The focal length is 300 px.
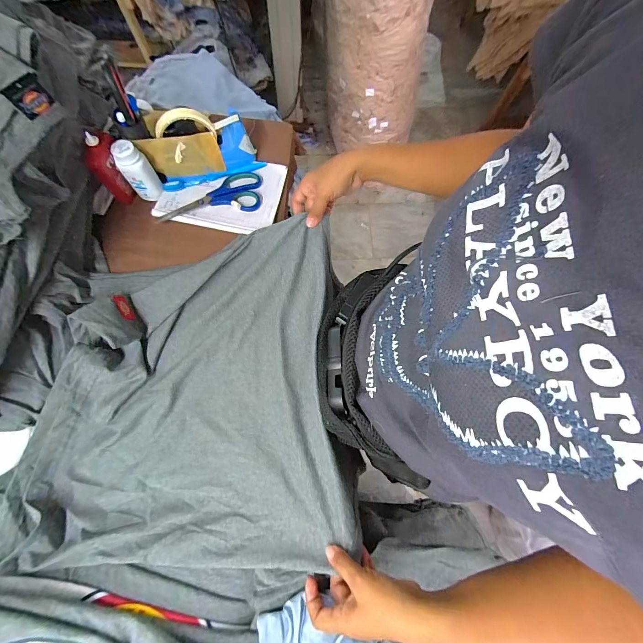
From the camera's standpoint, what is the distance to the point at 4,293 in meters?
0.36

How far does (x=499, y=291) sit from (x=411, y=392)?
13.1 cm

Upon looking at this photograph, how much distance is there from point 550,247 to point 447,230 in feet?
0.23

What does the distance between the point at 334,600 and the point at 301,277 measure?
0.41m

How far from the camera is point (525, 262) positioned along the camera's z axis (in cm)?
16.1

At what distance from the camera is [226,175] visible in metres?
0.54

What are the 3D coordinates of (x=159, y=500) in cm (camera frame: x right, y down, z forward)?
(-22.4, 24.8, 41.2)

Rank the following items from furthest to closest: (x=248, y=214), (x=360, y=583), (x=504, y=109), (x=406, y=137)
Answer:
1. (x=504, y=109)
2. (x=406, y=137)
3. (x=248, y=214)
4. (x=360, y=583)

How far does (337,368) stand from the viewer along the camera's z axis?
0.36 metres

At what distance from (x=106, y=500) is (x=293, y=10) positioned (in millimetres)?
1723

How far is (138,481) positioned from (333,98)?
146.4 centimetres

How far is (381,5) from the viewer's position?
0.90 m

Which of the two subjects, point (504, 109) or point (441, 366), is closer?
point (441, 366)

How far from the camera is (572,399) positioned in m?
0.14

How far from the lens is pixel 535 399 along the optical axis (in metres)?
0.15

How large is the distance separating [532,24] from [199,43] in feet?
4.75

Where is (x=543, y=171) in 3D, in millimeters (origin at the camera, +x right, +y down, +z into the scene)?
(122, -83, 164)

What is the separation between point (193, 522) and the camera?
0.40m

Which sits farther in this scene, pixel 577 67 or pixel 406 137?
pixel 406 137

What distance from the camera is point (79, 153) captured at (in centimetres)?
42.5

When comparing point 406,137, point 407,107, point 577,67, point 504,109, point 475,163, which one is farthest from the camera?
point 504,109

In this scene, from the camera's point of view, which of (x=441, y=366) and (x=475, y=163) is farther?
(x=475, y=163)

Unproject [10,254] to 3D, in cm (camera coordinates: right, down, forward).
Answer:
(-37.6, -8.1, 36.0)
